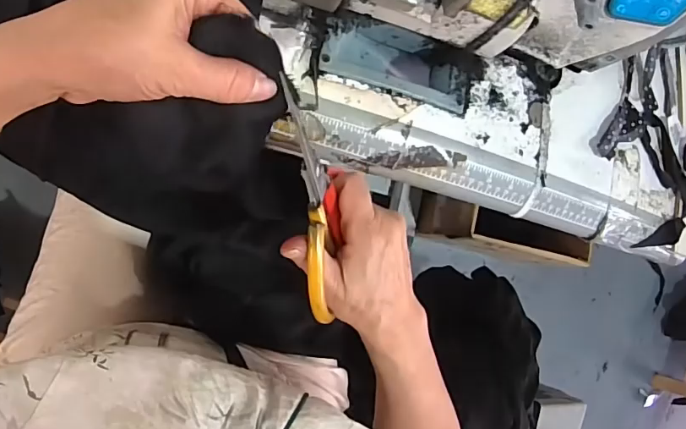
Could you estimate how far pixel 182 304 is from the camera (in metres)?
0.517

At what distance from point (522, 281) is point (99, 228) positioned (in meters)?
1.224

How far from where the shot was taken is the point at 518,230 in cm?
96.2

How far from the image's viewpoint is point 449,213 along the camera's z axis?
40.37 inches

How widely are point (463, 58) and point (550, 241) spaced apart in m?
0.650

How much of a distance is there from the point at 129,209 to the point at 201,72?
0.321 m

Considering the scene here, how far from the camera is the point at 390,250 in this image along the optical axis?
1.144ft

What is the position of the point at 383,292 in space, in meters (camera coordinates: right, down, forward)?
(0.029, 0.053, 0.354)

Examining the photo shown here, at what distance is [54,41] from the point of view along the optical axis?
0.598ft

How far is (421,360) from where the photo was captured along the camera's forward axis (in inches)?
15.10

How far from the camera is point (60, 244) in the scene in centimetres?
47.7

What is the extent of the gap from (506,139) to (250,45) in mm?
304

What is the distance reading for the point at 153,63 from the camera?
0.661 ft

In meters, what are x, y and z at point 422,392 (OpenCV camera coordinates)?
(0.069, 0.136, 0.385)

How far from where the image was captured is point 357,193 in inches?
13.54

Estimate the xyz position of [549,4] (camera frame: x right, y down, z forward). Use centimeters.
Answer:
(18.1, -15.8, 37.9)
